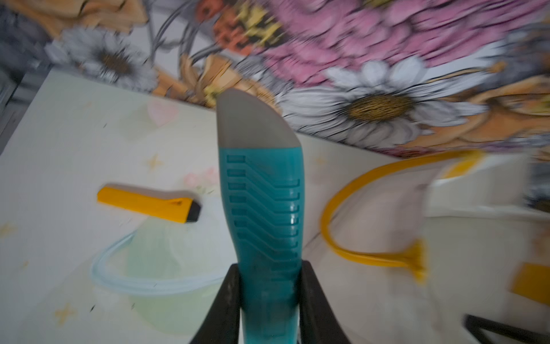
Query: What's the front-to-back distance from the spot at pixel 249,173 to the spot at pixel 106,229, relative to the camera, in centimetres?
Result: 21.5 centimeters.
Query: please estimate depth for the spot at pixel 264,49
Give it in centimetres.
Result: 26.0 centimeters.
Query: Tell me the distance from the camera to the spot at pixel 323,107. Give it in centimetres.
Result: 35.7 centimeters.
